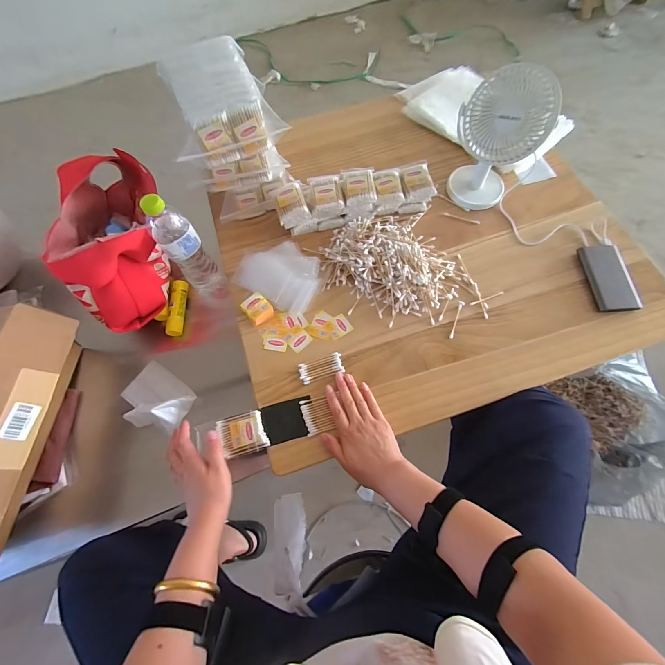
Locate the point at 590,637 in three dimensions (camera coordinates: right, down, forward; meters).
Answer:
(0.190, 0.225, 0.239)

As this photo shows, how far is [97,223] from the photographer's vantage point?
631mm

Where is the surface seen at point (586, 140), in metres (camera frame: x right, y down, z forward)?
(1.105, -0.836, 1.406)

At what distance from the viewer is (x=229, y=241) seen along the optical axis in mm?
664

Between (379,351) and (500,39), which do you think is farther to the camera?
(500,39)

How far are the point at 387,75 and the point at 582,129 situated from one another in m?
0.99

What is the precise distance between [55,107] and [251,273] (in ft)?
5.74

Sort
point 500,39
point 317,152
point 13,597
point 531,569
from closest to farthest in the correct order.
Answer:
1. point 531,569
2. point 317,152
3. point 13,597
4. point 500,39

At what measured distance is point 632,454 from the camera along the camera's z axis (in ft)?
2.85

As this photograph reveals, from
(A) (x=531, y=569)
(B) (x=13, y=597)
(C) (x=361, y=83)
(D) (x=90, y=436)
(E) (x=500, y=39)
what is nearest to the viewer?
(A) (x=531, y=569)

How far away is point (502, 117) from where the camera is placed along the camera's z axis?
0.54m

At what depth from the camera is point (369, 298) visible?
59.8cm

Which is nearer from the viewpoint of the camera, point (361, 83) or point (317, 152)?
point (317, 152)

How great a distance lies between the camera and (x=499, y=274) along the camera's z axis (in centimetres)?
61.3

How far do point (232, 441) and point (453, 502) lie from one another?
12.95 inches

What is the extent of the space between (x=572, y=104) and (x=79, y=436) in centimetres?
213.7

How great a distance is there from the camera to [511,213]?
2.179 ft

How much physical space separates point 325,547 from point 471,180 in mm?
997

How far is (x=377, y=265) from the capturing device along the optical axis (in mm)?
595

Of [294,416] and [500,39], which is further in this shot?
[500,39]

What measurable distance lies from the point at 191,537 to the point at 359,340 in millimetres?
368

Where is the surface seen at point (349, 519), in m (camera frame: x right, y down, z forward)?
(0.049, 0.528, 0.914)

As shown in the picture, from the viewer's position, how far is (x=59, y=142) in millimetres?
1619
